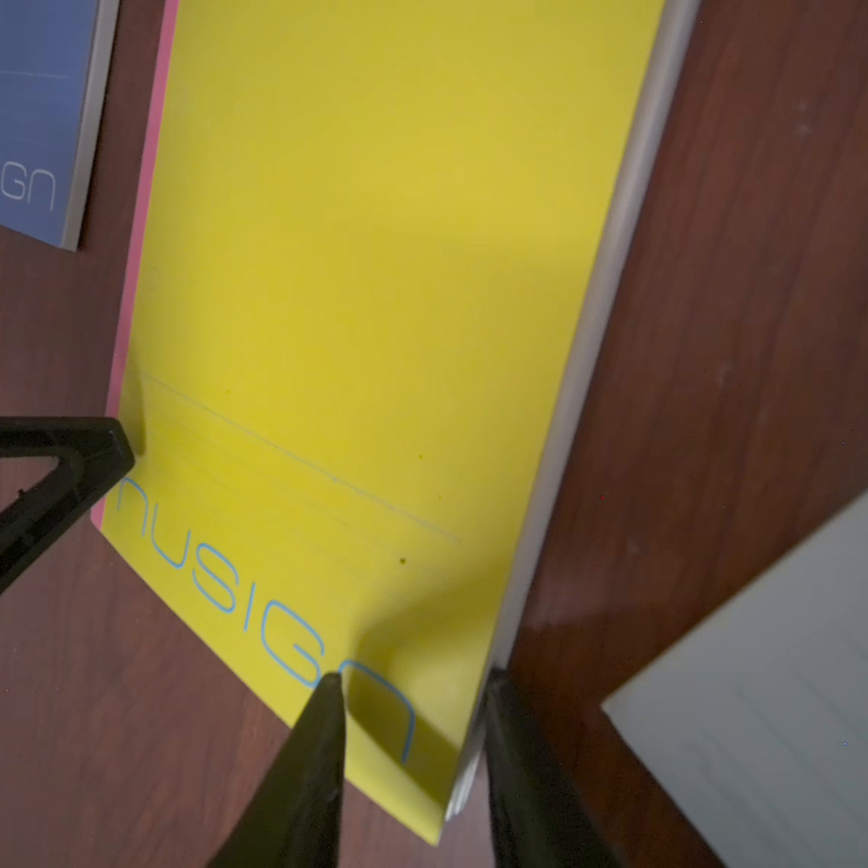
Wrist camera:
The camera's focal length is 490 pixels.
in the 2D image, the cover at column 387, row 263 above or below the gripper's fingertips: above
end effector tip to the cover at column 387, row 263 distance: 8.2 centimeters
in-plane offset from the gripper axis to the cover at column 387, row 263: 0.9 centimeters left; 7.2 centimeters up
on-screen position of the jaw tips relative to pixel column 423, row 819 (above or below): above
